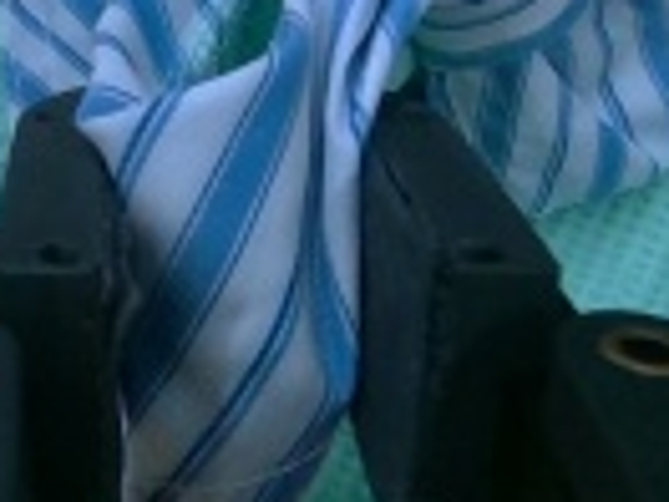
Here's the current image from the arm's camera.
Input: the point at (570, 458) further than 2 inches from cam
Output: yes
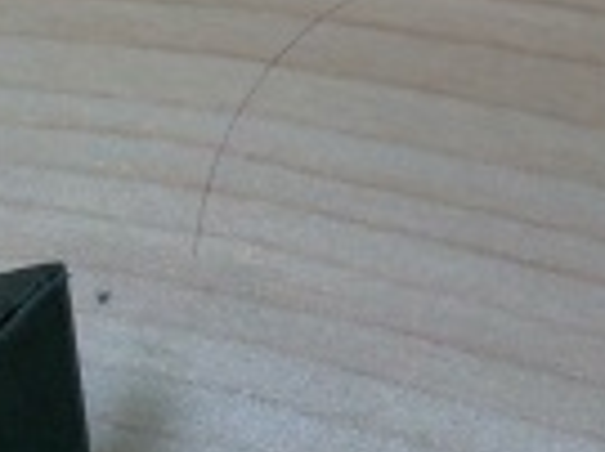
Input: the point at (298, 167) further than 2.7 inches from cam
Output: yes
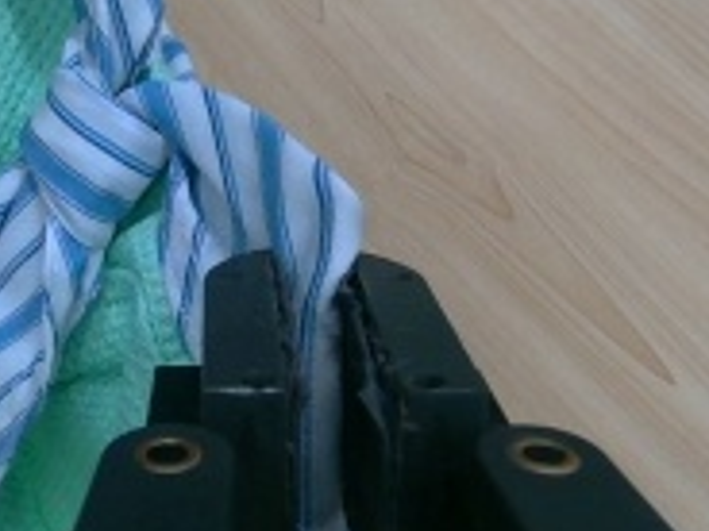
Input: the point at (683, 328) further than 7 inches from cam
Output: yes
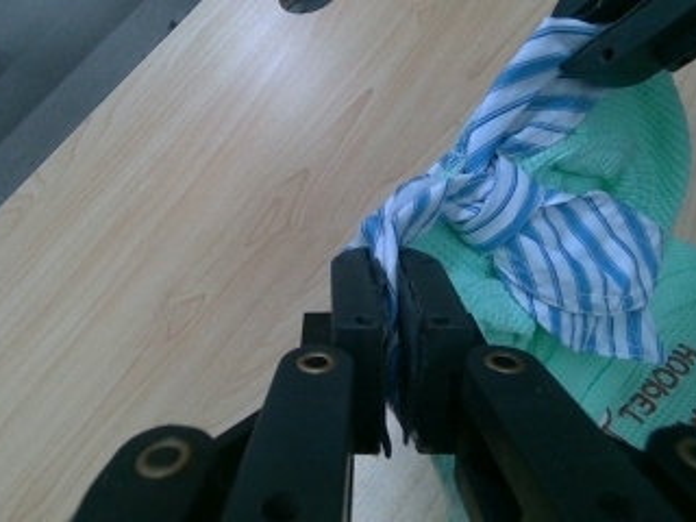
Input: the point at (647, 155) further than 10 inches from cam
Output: no
